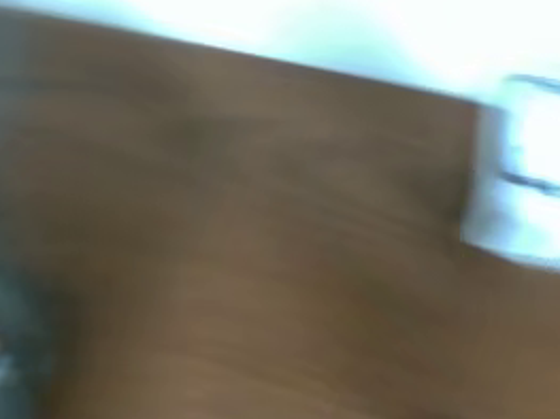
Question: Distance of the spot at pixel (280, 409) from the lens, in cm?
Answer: 46.8 centimeters.

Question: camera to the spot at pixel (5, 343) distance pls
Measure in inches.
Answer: 17.7 inches.

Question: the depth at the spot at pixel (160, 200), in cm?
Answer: 55.0 centimeters.

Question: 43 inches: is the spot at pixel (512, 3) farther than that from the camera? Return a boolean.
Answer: False

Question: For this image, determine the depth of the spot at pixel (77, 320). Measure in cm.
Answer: 49.9 centimeters.

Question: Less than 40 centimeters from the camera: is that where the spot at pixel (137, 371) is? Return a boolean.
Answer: False

